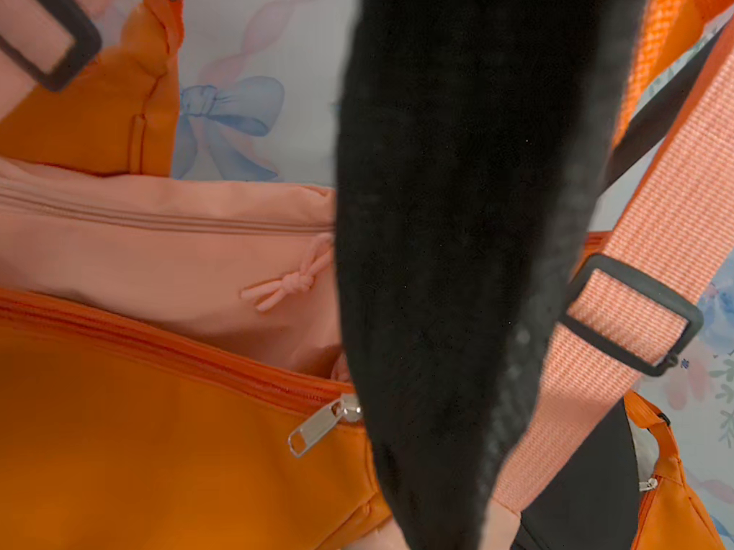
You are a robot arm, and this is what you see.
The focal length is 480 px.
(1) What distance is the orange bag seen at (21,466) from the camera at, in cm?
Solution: 21.6 cm
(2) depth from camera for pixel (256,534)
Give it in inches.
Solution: 8.7 in
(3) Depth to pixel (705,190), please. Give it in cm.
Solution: 14.1 cm
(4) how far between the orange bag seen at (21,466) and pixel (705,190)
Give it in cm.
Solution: 27.5 cm
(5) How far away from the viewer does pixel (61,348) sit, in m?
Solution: 0.233 m
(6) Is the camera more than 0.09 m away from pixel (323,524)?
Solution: yes
